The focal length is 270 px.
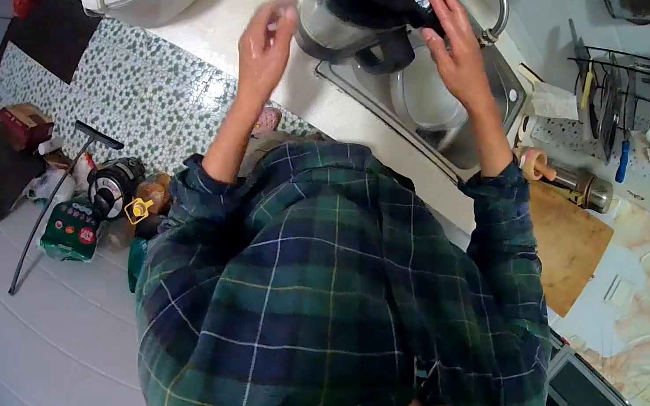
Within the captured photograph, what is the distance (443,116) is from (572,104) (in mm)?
430

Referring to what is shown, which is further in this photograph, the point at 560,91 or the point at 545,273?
the point at 545,273

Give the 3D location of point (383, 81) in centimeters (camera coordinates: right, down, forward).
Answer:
(16.8, -35.9, 72.7)

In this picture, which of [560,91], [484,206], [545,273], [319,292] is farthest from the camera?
[545,273]

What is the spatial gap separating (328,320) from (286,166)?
29.3 cm

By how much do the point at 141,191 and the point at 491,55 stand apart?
1.427 meters

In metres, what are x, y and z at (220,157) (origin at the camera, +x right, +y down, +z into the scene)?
(-0.126, -0.054, 0.306)

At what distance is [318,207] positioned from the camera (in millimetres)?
284

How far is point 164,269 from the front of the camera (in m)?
0.215

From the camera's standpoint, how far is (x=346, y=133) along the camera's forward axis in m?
0.572

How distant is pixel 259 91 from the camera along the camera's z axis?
27.3 cm

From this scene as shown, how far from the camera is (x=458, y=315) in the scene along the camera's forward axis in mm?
212

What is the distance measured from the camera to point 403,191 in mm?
355

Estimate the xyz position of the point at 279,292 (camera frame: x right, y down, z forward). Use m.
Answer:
(-0.036, 0.071, 0.205)

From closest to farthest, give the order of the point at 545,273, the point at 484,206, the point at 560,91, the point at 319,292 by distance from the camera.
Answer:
the point at 319,292 → the point at 484,206 → the point at 560,91 → the point at 545,273

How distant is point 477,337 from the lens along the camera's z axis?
7.87 inches

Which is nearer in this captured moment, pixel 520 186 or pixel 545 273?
pixel 520 186

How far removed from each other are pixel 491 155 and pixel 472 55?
0.424ft

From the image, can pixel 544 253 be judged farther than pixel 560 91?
Yes

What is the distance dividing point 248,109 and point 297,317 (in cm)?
22.2

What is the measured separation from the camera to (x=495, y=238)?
0.337 metres

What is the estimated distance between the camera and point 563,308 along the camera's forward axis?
0.490 metres

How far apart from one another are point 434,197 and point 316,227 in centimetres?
51.7
